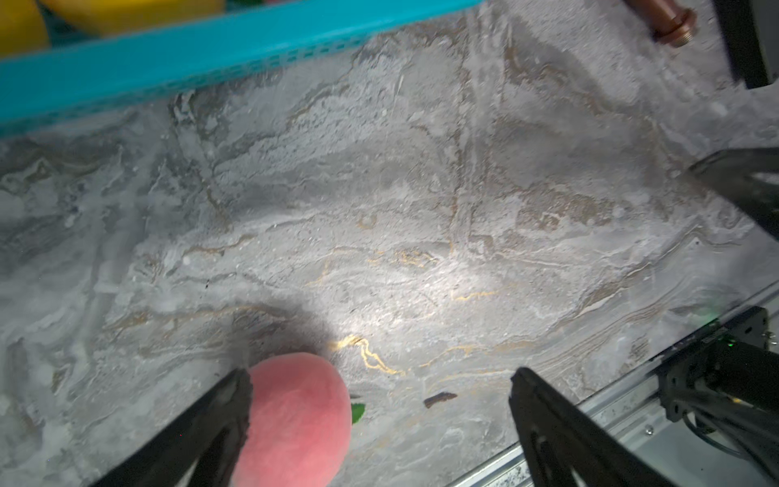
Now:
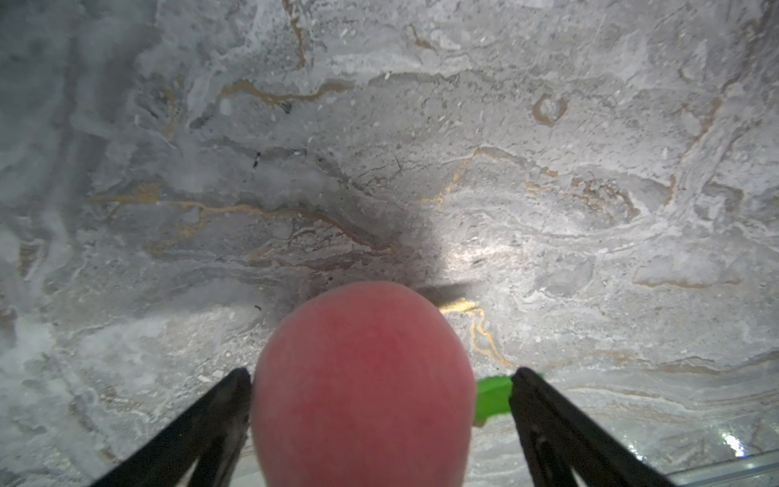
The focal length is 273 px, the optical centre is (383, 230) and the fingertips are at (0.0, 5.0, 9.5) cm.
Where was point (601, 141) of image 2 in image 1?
[402, 229]
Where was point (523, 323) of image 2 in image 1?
[395, 341]
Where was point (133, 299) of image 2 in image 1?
[130, 389]
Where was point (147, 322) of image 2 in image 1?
[140, 404]
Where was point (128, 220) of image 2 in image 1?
[127, 338]
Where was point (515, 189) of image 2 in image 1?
[362, 264]
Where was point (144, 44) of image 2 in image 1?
[139, 240]
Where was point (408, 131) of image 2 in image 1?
[293, 249]
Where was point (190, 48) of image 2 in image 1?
[164, 236]
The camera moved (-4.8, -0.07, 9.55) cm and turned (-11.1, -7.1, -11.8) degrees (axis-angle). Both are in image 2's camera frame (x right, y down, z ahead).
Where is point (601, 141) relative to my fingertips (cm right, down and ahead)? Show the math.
In image 1: (402, 229)
Lens distortion: small
Corrected for the turn = (402, 229) rotated by (11.1, 7.1, 11.8) degrees = (442, 183)
Shift in x = 442 - 601 = -159 px
Pixels from centre = 442 - 383 = 59 px
Depth = (focal length × move right - pixels from centre × move ahead) / shift = (273 × (-4.8) - 59 × 9.55) / (-159) = (-1310.4 - 563.45) / (-159) = -1873.85 / (-159) = 11.8 cm
Right of the camera ≈ 9.5 cm
Down from the camera ≈ -3.6 cm
Offset = (right, down, depth) - fingertips = (9.5, -3.6, 11.8) - (0.0, 5.0, 9.5) = (9.5, -8.6, 2.3) cm
Would the fingertips close on that exact spot? no
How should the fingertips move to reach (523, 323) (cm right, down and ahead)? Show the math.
In image 1: (395, 341)
Lens distortion: small
Corrected for the turn = (395, 341) rotated by (11.1, 7.1, 11.8) degrees = (411, 288)
Shift in x = 411 - 523 = -112 px
Pixels from centre = 411 - 383 = 28 px
Depth = (focal length × move right - pixels from centre × move ahead) / shift = (273 × (-4.8) - 28 × 9.55) / (-112) = (-1310.4 - 267.4) / (-112) = -1577.8 / (-112) = 14.1 cm
Right of the camera ≈ 7.3 cm
Down from the camera ≈ 4.5 cm
Offset = (right, down, depth) - fingertips = (7.3, 4.5, 14.1) - (0.0, 5.0, 9.5) = (7.3, -0.5, 4.6) cm
Would the fingertips close on that exact spot? no
